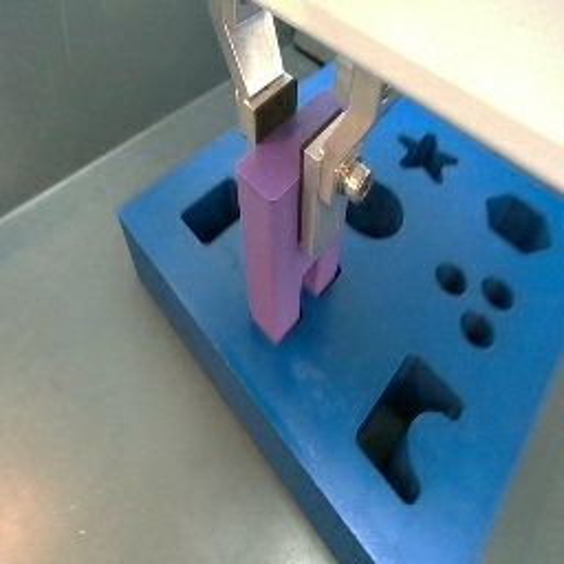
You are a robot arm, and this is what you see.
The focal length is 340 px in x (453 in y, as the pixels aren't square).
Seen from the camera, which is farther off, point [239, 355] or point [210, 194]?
point [210, 194]

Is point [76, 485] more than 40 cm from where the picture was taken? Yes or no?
No

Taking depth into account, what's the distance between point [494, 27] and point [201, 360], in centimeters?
18.9

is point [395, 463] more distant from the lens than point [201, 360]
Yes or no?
No

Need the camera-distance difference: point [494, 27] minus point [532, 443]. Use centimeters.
-14.9

